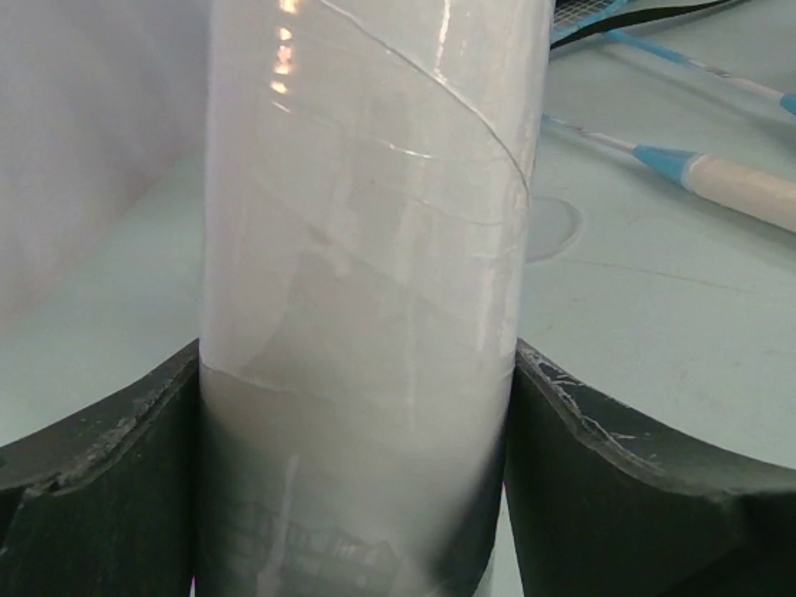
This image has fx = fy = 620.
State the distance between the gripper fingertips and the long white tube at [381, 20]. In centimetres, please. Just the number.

8.2

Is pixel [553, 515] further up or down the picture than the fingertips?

down

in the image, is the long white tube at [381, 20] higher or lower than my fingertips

higher

